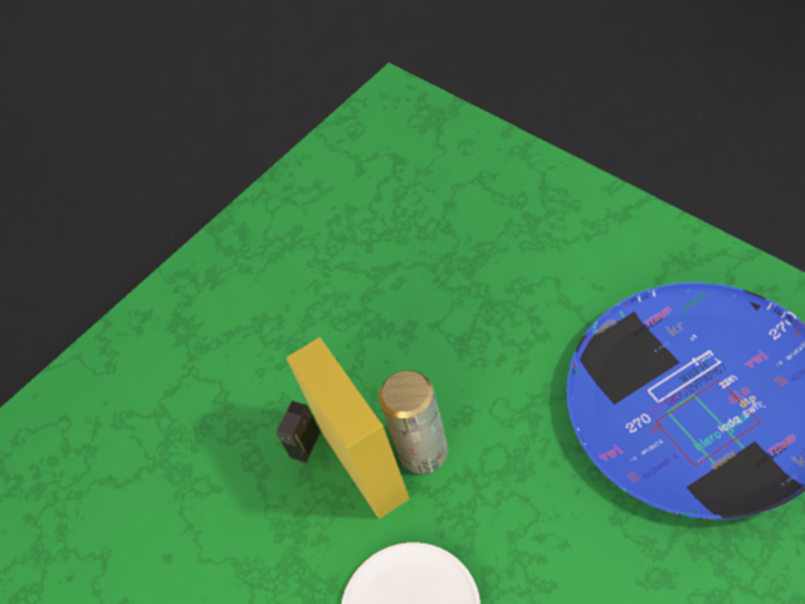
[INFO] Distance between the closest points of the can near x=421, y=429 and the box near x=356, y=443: 14 mm
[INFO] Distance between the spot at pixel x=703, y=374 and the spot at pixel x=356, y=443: 399 mm
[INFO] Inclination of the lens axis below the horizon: 54 deg
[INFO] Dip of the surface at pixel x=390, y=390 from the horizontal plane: 1 deg
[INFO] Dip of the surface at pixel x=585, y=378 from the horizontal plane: 25 deg
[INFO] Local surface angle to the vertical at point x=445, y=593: 90 deg
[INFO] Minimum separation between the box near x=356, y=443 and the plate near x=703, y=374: 183 mm
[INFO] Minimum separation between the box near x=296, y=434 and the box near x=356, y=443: 4 mm
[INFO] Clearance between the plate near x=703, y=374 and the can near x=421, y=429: 131 mm
